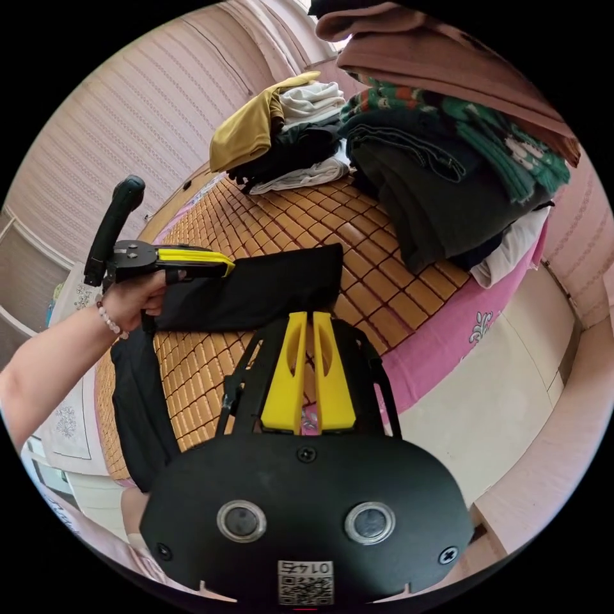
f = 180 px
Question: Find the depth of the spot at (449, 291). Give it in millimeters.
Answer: Roughly 181 mm.

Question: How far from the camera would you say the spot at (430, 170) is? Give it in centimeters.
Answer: I'd estimate 13.8 cm.

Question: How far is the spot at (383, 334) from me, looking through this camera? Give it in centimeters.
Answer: It's 19.9 cm away.

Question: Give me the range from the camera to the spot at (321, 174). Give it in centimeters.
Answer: About 31.1 cm from the camera.

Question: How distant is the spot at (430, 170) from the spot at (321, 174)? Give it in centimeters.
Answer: My estimate is 24.2 cm.

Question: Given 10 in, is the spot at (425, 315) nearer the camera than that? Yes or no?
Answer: Yes

